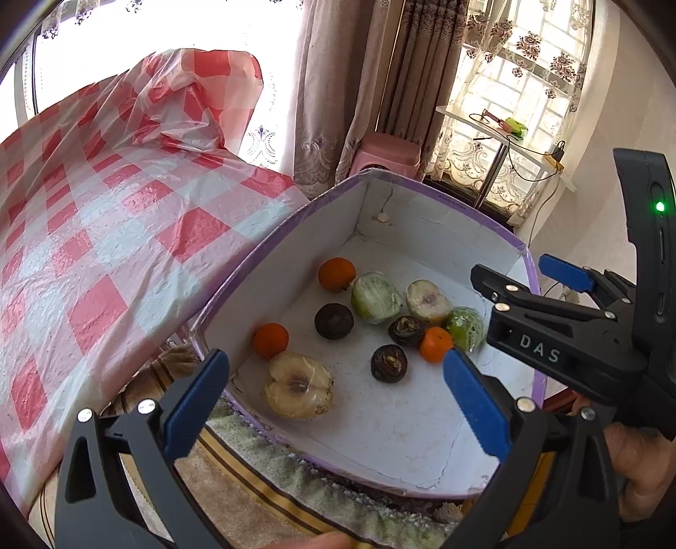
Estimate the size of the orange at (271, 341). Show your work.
Physical size ≈ 3.1 cm
Edge pixels: (261, 326), (279, 353)
Size in pixels = √((279 − 261)² + (353 − 326)²) = 32 px
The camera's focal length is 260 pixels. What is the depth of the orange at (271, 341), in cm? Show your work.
Depth = focal length × physical size / size in pixels = 260 × 3.1 / 32 = 25.2 cm
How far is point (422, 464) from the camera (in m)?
0.20
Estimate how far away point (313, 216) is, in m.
0.26
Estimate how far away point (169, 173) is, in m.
0.26
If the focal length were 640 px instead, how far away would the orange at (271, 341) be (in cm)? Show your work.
Depth = focal length × physical size / size in pixels = 640 × 3.1 / 32 = 62.0 cm
